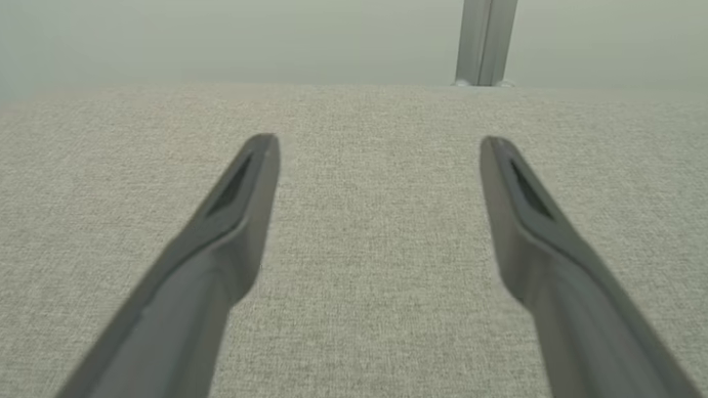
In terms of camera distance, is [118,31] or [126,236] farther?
[118,31]

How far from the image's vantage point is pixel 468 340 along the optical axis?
23.8cm

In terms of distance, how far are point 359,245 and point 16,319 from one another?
17.2 centimetres

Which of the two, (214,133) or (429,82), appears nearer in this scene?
(214,133)

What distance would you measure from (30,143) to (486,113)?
361 mm

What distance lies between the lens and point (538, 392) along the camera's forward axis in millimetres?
220

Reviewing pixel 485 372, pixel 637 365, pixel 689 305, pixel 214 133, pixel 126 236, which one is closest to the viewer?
pixel 637 365

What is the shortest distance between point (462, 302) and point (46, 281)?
0.700 feet

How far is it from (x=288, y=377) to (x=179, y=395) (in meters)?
0.168

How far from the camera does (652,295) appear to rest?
0.255 meters

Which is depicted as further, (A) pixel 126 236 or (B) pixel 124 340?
(A) pixel 126 236

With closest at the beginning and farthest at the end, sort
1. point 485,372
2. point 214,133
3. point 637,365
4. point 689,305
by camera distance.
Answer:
point 637,365, point 485,372, point 689,305, point 214,133

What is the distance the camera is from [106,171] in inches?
13.47

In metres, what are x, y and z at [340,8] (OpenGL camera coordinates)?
(-0.019, 0.279, -0.702)

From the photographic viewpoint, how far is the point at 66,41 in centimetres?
74.2

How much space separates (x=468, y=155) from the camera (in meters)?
0.352

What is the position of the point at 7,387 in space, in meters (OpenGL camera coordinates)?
(-0.148, -0.080, -0.223)

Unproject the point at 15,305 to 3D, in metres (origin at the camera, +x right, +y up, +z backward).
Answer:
(-0.168, -0.053, -0.255)

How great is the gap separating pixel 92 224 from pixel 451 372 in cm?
21.6

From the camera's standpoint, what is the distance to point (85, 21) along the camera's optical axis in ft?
2.368

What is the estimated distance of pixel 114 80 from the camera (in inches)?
30.47

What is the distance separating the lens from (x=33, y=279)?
0.267m

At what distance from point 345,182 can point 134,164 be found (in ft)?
0.487
